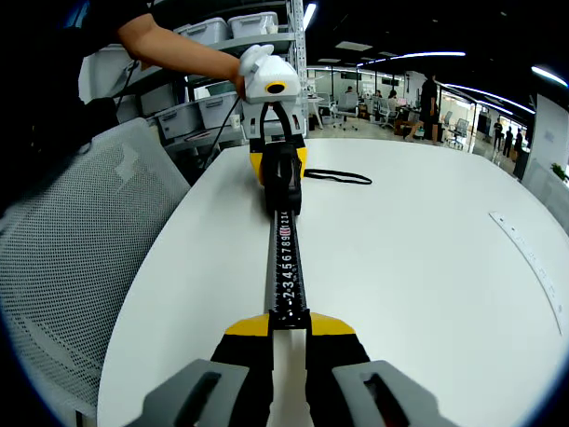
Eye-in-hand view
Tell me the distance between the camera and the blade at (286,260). About 165 mm
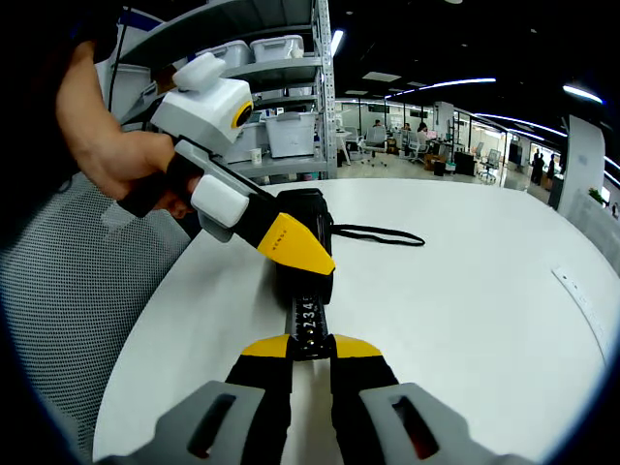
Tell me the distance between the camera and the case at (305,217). About 160 mm
